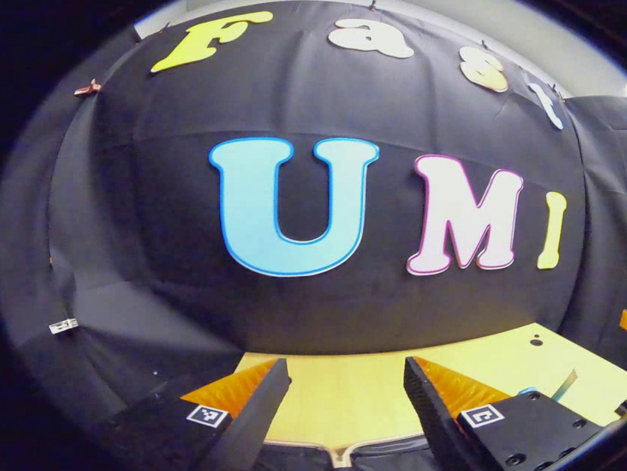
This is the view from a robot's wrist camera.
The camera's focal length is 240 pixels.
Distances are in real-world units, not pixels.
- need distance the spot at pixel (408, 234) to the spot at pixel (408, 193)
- 98 mm.
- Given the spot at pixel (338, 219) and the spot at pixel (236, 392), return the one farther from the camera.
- The spot at pixel (338, 219).
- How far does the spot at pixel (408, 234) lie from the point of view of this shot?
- 477 mm.
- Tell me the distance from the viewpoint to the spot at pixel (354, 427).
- 321 mm.
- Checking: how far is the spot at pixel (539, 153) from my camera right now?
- 463 mm.
